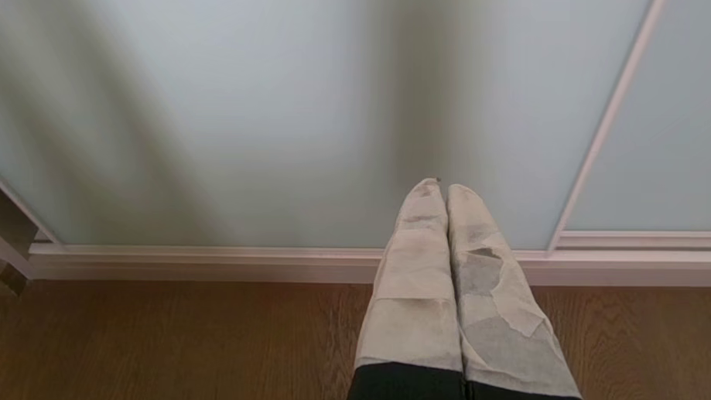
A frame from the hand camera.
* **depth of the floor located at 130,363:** 82.6 centimeters
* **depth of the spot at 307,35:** 53.9 centimeters
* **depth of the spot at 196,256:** 87.3 centimeters
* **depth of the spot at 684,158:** 65.2 centimeters
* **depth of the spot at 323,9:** 51.5 centimeters
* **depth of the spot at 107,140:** 67.8 centimeters
